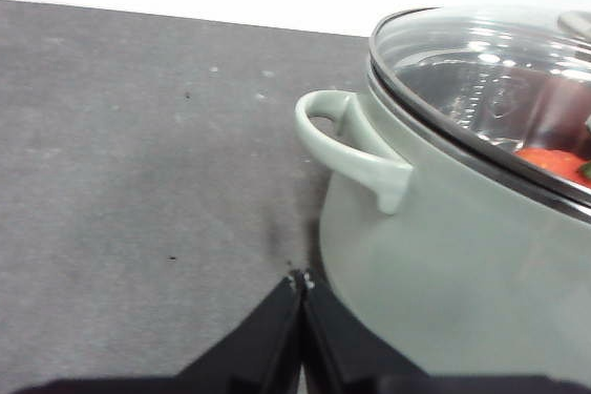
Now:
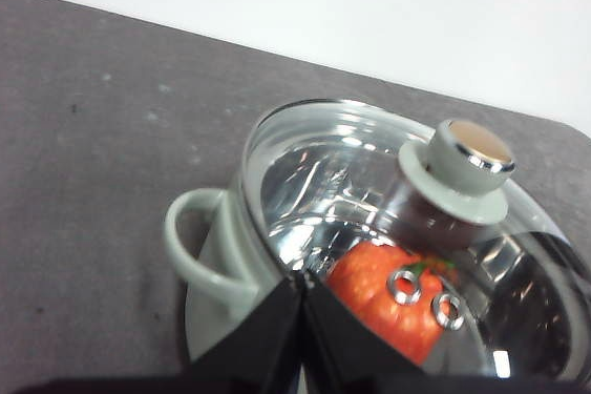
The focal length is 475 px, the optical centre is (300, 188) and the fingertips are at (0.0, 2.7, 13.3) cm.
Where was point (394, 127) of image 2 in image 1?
[533, 37]
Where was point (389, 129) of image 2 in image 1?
[528, 40]
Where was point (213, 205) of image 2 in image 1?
[343, 106]
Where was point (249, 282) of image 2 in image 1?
[400, 160]
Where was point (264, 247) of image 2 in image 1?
[414, 117]
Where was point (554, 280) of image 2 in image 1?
out of view
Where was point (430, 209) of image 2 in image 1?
out of view
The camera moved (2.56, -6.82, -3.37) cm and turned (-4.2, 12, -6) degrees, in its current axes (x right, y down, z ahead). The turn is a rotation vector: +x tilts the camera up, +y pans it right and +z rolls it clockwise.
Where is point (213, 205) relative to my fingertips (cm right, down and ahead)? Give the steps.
In image 1: (343, 106)
Lens distortion: small
Corrected for the turn = (343, 106) rotated by (4.2, -12, 6) degrees = (254, 69)
Parallax in y = 69 - 205 = -136 px
Pixels from centre = 69 - 188 = -119 px
Depth = (focal length * move down - pixels from centre * move ahead) / parallax = (475 * (-6.82) - (-119) * (-3.37)) / (-136) = (-3239.5 - 401.03) / (-136) = -3640.53 / (-136) = 26.8 cm
Right of the camera = (x - centre x) * depth / focal length = (213 - 300) * 26.8 / 475 = -4.9 cm
Down from the camera = (y - centre y) * depth / focal length = (205 - 188) * 26.8 / 475 = 1.0 cm
Offset = (right, down, depth) - fingertips = (-4.9, 1.0, 26.8) - (0.0, 2.7, 13.3) = (-4.9, -1.7, 13.5) cm
Between the fingers? no
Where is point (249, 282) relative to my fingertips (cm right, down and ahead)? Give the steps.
In image 1: (400, 160)
Lens distortion: small
Corrected for the turn = (400, 160) rotated by (4.2, -12, 6) degrees = (304, 131)
Parallax in y = 131 - 282 = -151 px
Pixels from centre = 131 - 188 = -57 px
Depth = (focal length * move down - pixels from centre * move ahead) / parallax = (475 * (-6.82) - (-57) * (-3.37)) / (-151) = (-3239.5 - 192.09) / (-151) = -3431.59 / (-151) = 22.7 cm
Right of the camera = (x - centre x) * depth / focal length = (249 - 300) * 22.7 / 475 = -2.4 cm
Down from the camera = (y - centre y) * depth / focal length = (282 - 188) * 22.7 / 475 = 4.5 cm
Offset = (right, down, depth) - fingertips = (-2.4, 4.5, 22.7) - (0.0, 2.7, 13.3) = (-2.4, 1.8, 9.4) cm
Between the fingers? no
